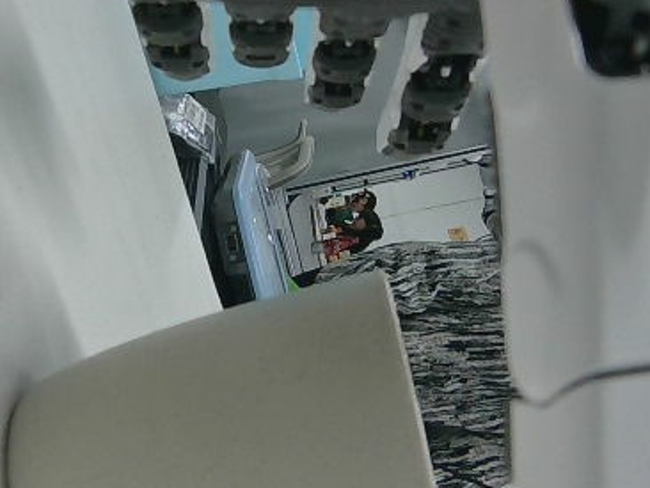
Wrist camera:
1. Give the depth of pixel 512,62 relative to the camera. Tell me briefly.
80 millimetres from the camera.
2. Distance of pixel 80,164 relative to pixel 594,87? Tell me briefly.
Best guess: 271 millimetres.
3. Distance of pixel 80,164 from the lens? Tell me briefly.
317 millimetres, roughly.
4. Quick one: depth of pixel 70,169? Tell me briefly.
Somewhere near 304 millimetres.
5. Which lies at a shorter distance from the camera: pixel 144,414 or pixel 364,50? Answer in a sentence.
Pixel 364,50 is closest.
